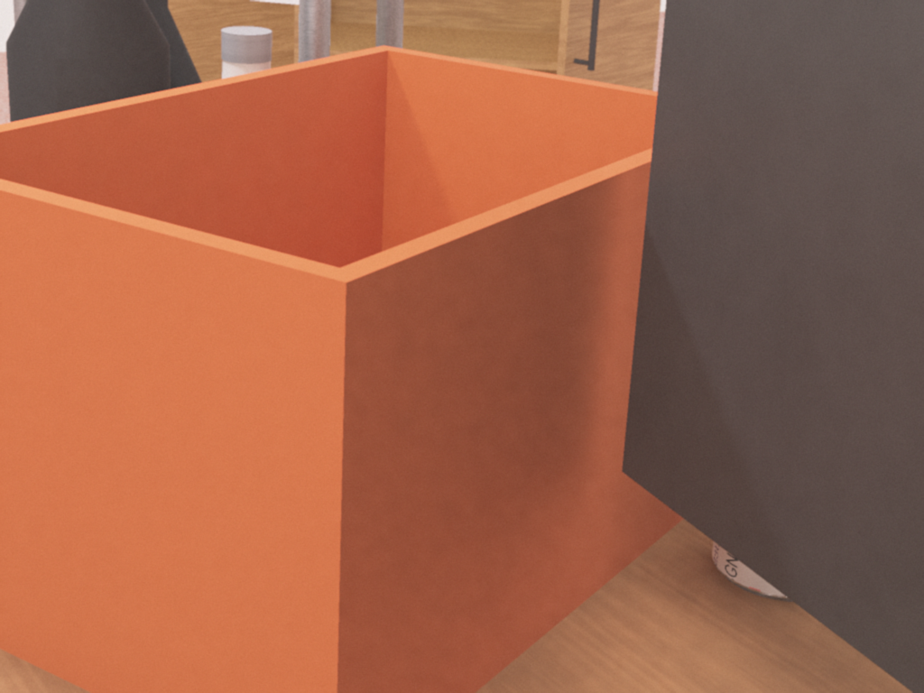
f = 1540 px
Along the camera's viewing axis, the spot at (425, 475) is 60.8 centimeters out.
Measured point to point, the spot at (2, 415) and the spot at (633, 179) are 29.7 centimeters apart.
The distance of the spot at (425, 475) from the spot at (244, 4) is about 204.4 centimeters.
In terms of distance to the camera, between the spot at (686, 514) and the spot at (394, 408) the larger belongs to the spot at (686, 514).
The camera sees the spot at (633, 179) at a depth of 70.4 centimeters.
In the depth comparison of the spot at (244, 4) and the spot at (687, 605), the closer one is the spot at (687, 605).
The range from the camera to the spot at (2, 415) is 65.8 centimeters.
